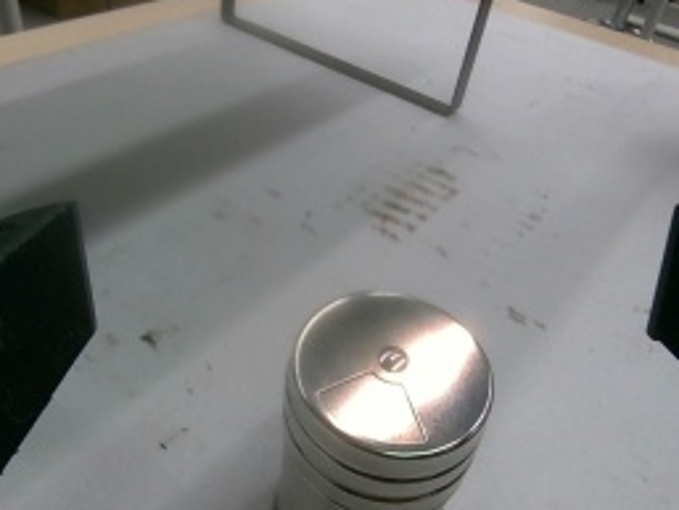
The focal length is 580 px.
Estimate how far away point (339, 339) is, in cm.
11.7
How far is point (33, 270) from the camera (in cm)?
7.5
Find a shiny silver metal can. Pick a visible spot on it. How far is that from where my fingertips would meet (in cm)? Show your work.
Where the fingertips would meet: pixel (361, 239), depth ≈ 11.4 cm
Shiny silver metal can: pixel (387, 376), depth ≈ 11.0 cm
Forward = object depth - fingertip depth = 11.0 - 11.4 = -0.4 cm
Right of the fingertips ≈ 0.5 cm
Down from the fingertips ≈ 2.6 cm
Distance = sqrt(forward^2 + right^2 + down^2) = sqrt((-0.4)^2 + 0.5^2 + 2.6^2) = 2.7 cm
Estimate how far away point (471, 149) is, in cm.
34.3
